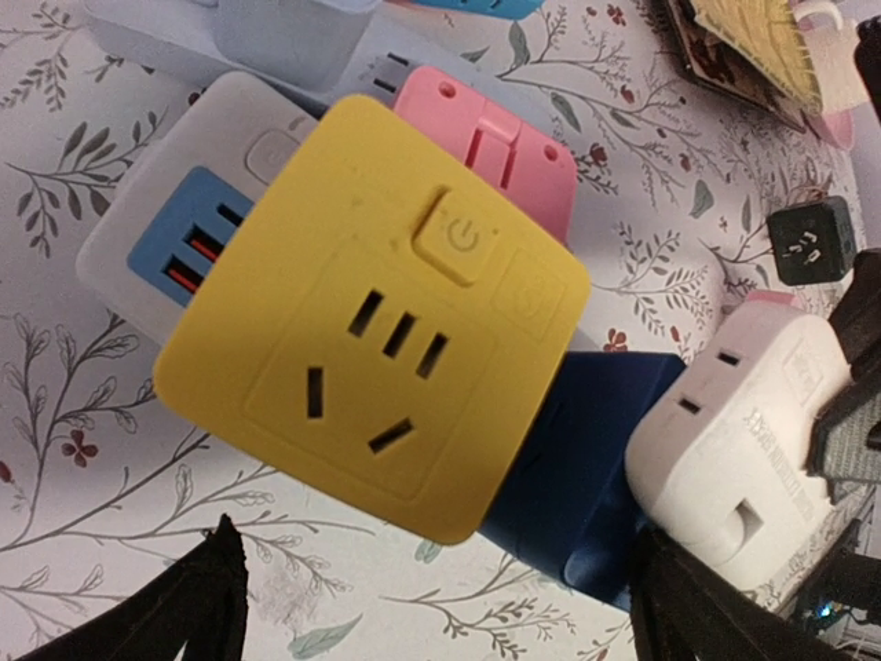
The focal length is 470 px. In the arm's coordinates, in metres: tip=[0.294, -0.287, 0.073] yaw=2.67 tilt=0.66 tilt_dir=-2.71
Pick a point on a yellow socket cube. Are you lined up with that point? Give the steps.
Yellow socket cube: pixel (370, 317)
Going straight down, the gripper lands at: (353, 482)
Error right in the picture ≈ -0.021 m (measured in the arm's xy plane; from this camera angle, the point appears right of the landing spot)
Error up in the picture ≈ 0.051 m
Picture right, in the arm's axes = (cos(yaw), sin(yaw)) = (cos(2.67), sin(2.67)) = (-0.891, 0.454)
Picture up, in the arm's axes = (-sin(yaw), cos(yaw)) = (-0.454, -0.891)
Move = error right × picture right + error up × picture up = -0.021 × (-0.891, 0.454) + 0.051 × (-0.454, -0.891) = (-0.004, -0.055) m
New position = tip + move = (0.294, -0.287) + (-0.004, -0.055) = (0.290, -0.342) m
Distance to move = √((-0.004)² + (-0.055)²) = 0.055 m
Lined up (within 0.02 m)? 0.055 ≥ 0.02, so no
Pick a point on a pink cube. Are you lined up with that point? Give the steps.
Pink cube: pixel (503, 143)
Going straight down, the gripper lands at: (353, 482)
Error right in the picture ≈ 0.033 m
Error up in the picture ≈ 0.109 m
Picture right, in the arm's axes = (cos(yaw), sin(yaw)) = (cos(2.67), sin(2.67)) = (-0.891, 0.454)
Picture up, in the arm's axes = (-sin(yaw), cos(yaw)) = (-0.454, -0.891)
Move = error right × picture right + error up × picture up = 0.033 × (-0.891, 0.454) + 0.109 × (-0.454, -0.891) = (-0.079, -0.082) m
New position = tip + move = (0.294, -0.287) + (-0.079, -0.082) = (0.215, -0.369) m
Distance to move = √((-0.079)² + (-0.082)²) = 0.114 m
Lined up (within 0.02 m)? 0.114 ≥ 0.02, so no
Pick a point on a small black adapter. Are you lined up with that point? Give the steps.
Small black adapter: pixel (814, 241)
Going straight down, the gripper lands at: (353, 482)
Error right in the picture ≈ 0.305 m
Error up in the picture ≈ 0.117 m
Picture right, in the arm's axes = (cos(yaw), sin(yaw)) = (cos(2.67), sin(2.67)) = (-0.891, 0.454)
Picture up, in the arm's axes = (-sin(yaw), cos(yaw)) = (-0.454, -0.891)
Move = error right × picture right + error up × picture up = 0.305 × (-0.891, 0.454) + 0.117 × (-0.454, -0.891) = (-0.325, 0.034) m
New position = tip + move = (0.294, -0.287) + (-0.325, 0.034) = (-0.031, -0.253) m
Distance to move = √((-0.325)² + 0.034²) = 0.327 m
Lined up (within 0.02 m)? 0.327 ≥ 0.02, so no
